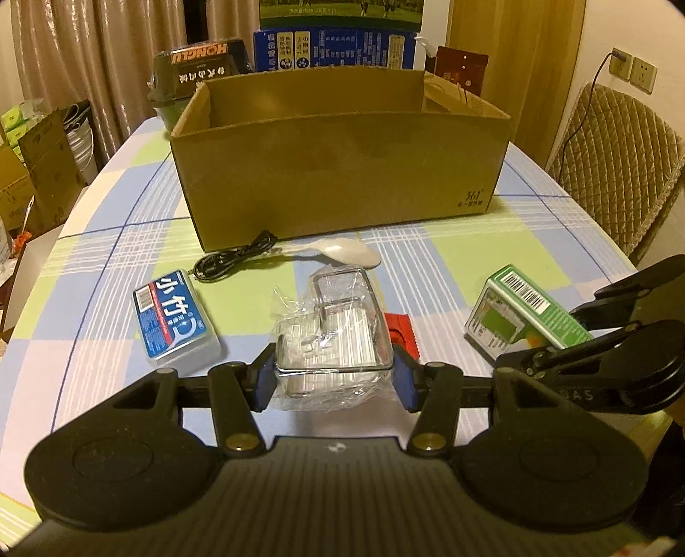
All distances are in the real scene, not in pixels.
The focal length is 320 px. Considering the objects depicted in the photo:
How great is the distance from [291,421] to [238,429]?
16.3 centimetres

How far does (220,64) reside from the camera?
1.519 ft

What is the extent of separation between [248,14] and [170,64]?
110.9cm

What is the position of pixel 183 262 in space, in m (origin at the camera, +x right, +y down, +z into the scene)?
(-0.168, -0.012, 0.318)

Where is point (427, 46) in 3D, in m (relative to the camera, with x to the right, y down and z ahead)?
(0.167, -0.424, 0.468)

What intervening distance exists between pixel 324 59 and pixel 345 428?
0.57m

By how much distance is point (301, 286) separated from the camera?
0.30m

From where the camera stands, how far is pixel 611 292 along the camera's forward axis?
163mm

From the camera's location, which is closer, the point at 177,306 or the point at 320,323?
the point at 320,323

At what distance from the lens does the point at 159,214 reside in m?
0.38

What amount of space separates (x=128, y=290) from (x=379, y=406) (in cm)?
27.5

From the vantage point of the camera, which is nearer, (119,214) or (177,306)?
(177,306)

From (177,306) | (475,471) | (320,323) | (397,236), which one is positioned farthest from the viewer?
(397,236)

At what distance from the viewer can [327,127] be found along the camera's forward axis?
10.16 inches

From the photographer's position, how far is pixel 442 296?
0.970ft

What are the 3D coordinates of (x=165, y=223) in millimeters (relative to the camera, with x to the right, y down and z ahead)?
(-222, -64, 365)

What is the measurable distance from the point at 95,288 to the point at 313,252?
258 mm

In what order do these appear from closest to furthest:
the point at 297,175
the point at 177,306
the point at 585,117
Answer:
the point at 177,306 < the point at 297,175 < the point at 585,117

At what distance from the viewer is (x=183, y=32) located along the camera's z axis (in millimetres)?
1071

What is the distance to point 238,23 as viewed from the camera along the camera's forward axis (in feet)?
3.77

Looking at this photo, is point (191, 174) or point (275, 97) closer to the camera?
point (191, 174)

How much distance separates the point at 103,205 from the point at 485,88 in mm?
998

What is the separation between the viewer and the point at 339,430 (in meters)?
0.21
